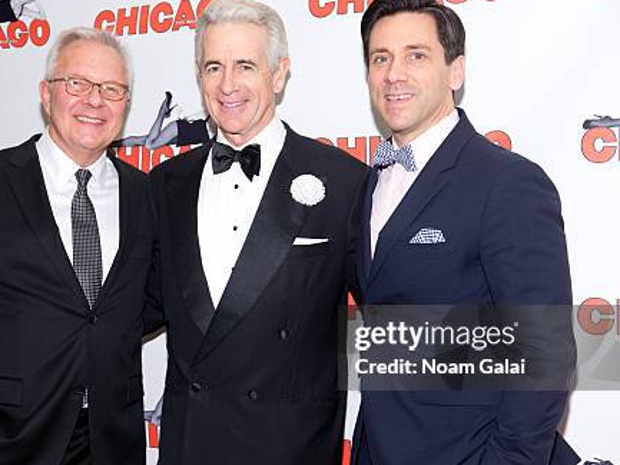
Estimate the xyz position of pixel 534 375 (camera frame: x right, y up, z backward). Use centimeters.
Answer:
(56, -36, -205)

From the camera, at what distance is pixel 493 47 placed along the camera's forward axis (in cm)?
305

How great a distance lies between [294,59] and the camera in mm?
3314

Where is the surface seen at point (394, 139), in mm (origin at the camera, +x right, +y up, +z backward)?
(255, 282, -2491)

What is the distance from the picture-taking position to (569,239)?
9.80 feet

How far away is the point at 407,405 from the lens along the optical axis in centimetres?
220

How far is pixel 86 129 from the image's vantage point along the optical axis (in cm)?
256

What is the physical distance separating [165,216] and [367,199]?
0.68 m

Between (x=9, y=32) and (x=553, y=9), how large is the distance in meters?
2.41

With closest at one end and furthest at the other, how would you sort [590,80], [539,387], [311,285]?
[539,387], [311,285], [590,80]

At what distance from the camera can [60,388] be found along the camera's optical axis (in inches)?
95.7

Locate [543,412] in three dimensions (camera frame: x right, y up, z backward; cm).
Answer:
(58, -45, -205)

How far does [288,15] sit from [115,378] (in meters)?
1.64

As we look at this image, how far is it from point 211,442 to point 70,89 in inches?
47.6

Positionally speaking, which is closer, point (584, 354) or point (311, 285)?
point (311, 285)

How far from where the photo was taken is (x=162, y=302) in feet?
8.87

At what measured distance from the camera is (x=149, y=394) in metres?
3.57

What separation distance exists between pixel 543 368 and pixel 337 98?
157cm

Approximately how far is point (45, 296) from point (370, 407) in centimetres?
103

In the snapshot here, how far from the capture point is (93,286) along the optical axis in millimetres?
2505

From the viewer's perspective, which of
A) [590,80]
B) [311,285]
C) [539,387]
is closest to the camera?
[539,387]

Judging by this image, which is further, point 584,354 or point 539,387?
point 584,354

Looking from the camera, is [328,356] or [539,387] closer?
[539,387]
